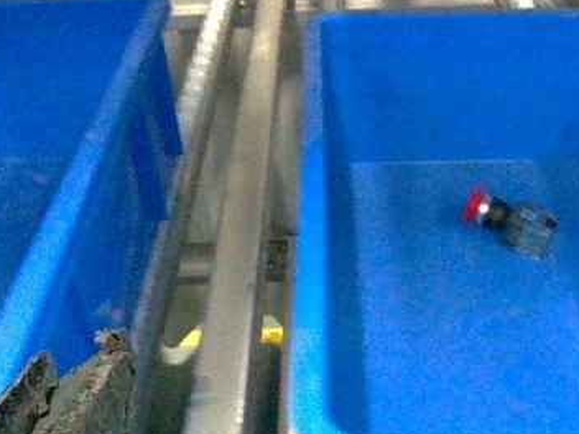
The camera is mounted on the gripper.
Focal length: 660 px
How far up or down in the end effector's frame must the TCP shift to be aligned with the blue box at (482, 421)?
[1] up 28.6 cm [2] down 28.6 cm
2
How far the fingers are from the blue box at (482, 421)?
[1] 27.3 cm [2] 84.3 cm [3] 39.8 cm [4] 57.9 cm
3
